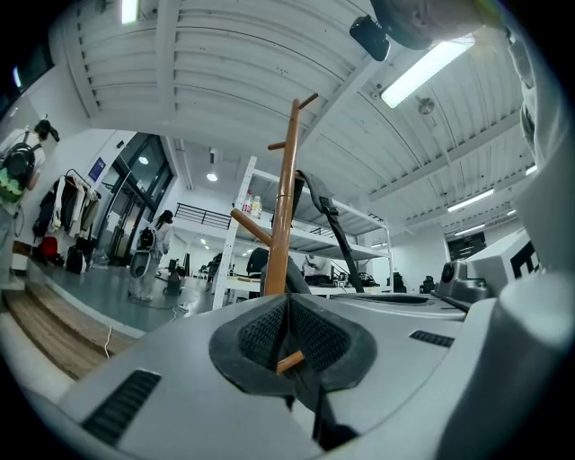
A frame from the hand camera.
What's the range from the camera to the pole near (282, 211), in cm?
22.7 cm.
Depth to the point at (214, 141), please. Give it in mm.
1550 mm, roughly.
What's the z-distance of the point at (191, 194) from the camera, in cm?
I'd say 612.1 cm.
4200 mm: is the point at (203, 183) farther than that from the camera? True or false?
True.
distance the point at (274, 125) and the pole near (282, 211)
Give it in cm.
~190.6 cm
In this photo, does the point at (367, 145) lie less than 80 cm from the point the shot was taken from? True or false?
False.
